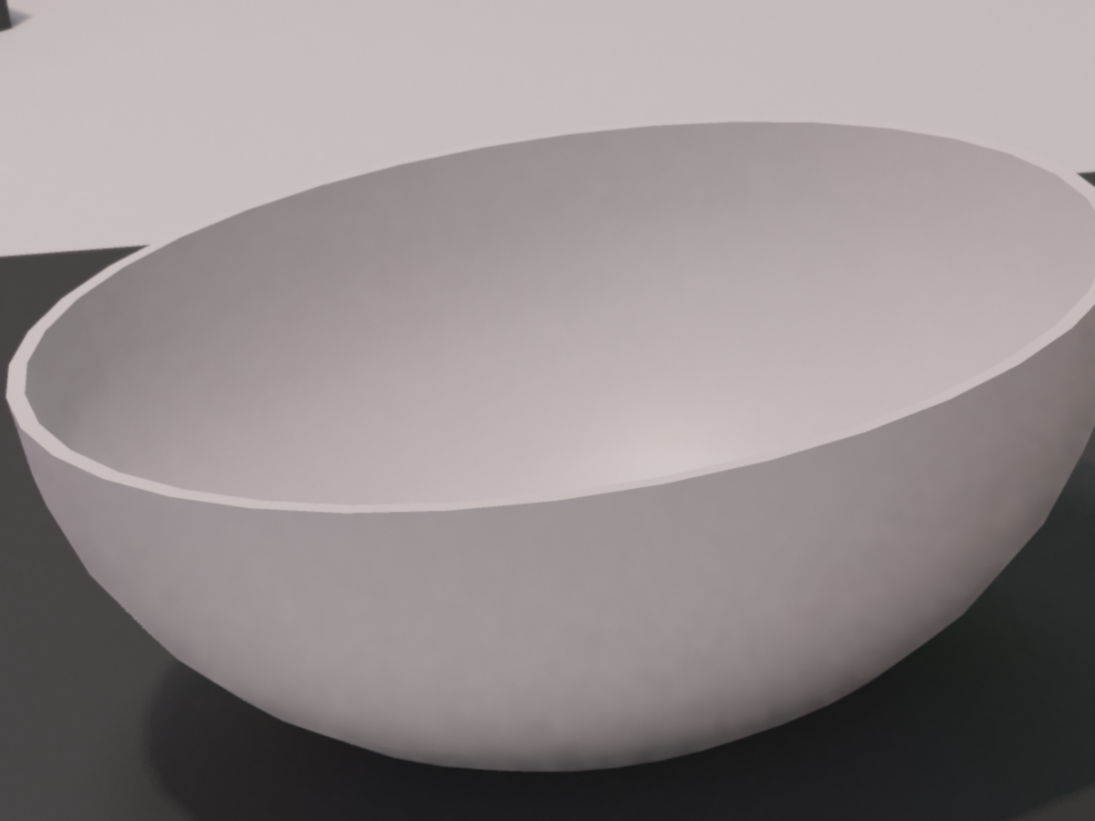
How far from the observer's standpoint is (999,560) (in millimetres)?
769

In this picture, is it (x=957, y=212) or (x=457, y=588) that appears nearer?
(x=457, y=588)

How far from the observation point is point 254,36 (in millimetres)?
1231

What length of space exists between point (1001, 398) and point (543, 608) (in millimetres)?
78

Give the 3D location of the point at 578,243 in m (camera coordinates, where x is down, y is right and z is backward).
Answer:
(-0.030, 0.006, -0.888)

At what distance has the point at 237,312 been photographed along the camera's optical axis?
2.846ft

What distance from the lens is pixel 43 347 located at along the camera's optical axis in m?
0.818

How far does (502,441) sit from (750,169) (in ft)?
0.217

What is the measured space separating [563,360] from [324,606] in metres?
0.160

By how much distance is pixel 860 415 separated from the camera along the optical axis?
861 millimetres

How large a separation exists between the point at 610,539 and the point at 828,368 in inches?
6.22

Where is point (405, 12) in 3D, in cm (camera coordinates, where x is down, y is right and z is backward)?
(-10.0, -3.6, -123.3)

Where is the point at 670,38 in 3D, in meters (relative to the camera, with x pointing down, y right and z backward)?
(-0.089, 0.030, -1.178)

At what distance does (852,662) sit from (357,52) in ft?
1.553

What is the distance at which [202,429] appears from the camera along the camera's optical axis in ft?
2.806

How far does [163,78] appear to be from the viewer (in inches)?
47.49

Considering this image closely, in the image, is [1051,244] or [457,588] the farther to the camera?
[1051,244]

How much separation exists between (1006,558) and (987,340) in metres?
0.081

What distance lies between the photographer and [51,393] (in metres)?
0.817

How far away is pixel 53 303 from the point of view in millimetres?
1051

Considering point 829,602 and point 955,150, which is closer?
point 829,602
